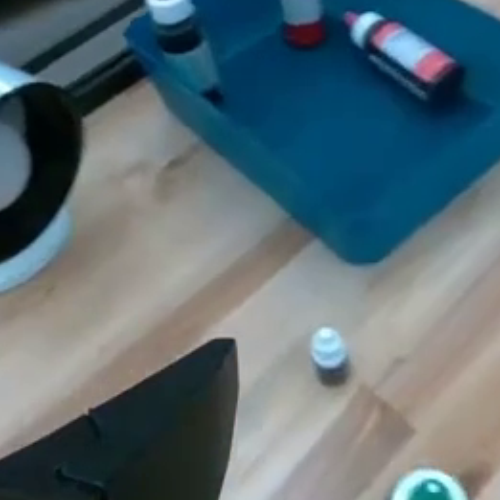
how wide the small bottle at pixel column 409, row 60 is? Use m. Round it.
Around 0.03 m

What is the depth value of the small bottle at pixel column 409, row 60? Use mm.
Around 452 mm

